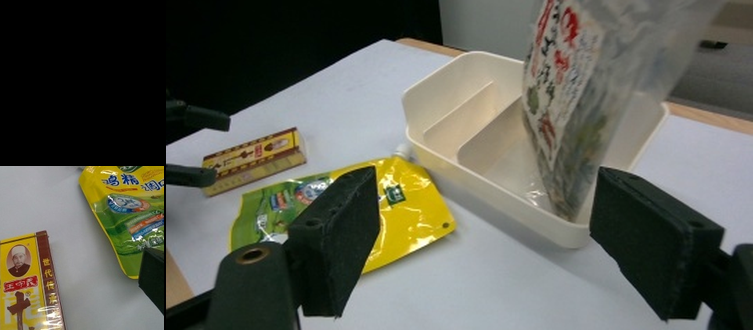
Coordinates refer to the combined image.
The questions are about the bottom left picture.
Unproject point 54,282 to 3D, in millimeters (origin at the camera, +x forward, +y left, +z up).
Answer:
(136, 22, -27)

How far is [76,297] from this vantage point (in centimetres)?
15.3

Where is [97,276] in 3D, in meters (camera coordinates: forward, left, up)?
(0.164, -0.014, -0.026)

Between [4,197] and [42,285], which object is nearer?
[42,285]

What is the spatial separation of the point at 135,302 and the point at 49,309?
0.072 metres

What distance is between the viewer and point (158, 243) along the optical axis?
0.492ft

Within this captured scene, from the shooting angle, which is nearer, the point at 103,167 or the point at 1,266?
the point at 1,266

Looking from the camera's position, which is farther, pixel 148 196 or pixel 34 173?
pixel 34 173

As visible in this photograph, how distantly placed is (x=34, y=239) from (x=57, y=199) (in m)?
0.086

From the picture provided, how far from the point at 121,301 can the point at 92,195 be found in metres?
0.118

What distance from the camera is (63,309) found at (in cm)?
14.7

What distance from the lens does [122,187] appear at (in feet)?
0.708

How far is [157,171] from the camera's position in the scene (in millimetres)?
227

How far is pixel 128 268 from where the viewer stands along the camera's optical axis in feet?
0.460

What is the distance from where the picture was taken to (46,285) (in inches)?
5.29

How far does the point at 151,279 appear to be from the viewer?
8.2 centimetres

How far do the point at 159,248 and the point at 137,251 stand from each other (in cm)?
1.5
